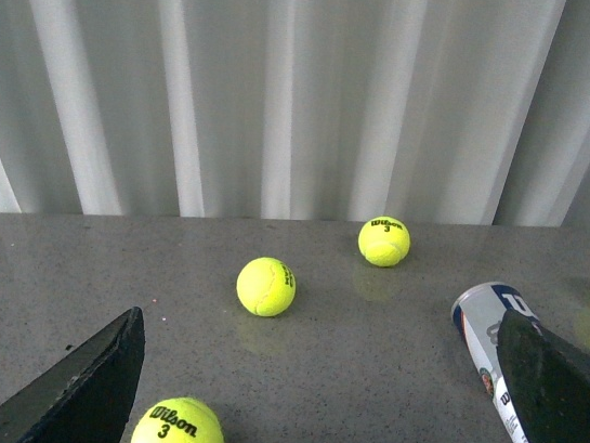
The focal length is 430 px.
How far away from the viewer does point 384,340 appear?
485 millimetres

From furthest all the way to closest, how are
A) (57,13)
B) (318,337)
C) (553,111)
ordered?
(553,111), (57,13), (318,337)

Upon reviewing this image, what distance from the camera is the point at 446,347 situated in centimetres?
48.2

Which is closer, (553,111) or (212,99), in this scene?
(212,99)

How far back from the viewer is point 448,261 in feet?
2.107

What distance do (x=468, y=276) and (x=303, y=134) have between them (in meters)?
0.308

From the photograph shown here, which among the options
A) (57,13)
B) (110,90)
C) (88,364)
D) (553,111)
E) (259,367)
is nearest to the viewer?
(88,364)

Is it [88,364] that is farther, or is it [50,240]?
[50,240]

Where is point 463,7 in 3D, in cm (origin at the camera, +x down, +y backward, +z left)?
(-27.9, -57.8, -22.0)

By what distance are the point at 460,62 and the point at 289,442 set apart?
0.536 m

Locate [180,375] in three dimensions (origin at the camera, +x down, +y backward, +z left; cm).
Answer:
(15.2, -41.8, 11.4)

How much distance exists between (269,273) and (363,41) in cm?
34.5

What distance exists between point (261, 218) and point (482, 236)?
36.5 centimetres

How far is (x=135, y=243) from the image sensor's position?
619mm

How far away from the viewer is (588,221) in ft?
2.506

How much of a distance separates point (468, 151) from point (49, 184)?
0.665 metres

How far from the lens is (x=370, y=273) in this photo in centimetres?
60.0

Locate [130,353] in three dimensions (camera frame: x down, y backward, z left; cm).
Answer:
(2.8, -8.9, 3.5)

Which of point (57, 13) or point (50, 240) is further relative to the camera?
point (50, 240)

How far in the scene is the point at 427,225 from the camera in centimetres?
73.8

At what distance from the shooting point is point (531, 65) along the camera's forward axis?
1.964ft

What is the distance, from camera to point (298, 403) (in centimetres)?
40.1

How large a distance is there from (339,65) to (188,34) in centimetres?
20.6
